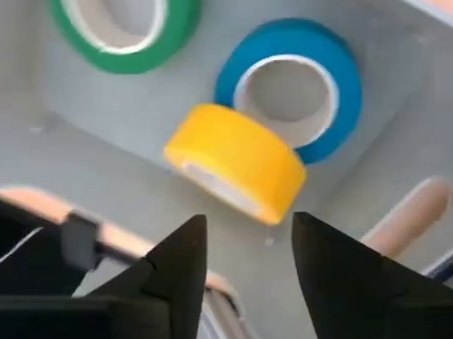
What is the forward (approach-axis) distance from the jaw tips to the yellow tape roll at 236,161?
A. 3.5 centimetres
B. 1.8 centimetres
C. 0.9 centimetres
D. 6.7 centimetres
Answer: A
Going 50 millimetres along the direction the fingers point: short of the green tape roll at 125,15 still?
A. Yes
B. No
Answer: A
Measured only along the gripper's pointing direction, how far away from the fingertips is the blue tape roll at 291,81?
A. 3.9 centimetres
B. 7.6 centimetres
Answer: B
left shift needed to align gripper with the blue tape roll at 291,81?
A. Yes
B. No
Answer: B
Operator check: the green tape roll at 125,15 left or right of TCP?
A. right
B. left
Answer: B
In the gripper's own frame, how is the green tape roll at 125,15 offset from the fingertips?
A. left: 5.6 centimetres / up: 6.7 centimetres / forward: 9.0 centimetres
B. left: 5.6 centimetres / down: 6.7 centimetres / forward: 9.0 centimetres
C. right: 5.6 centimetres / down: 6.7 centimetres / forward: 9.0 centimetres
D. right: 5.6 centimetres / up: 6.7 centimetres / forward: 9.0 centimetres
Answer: A
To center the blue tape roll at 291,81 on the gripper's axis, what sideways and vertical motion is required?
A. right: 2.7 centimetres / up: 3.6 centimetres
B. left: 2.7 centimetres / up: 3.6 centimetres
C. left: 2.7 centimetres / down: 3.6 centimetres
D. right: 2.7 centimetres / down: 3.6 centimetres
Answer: A
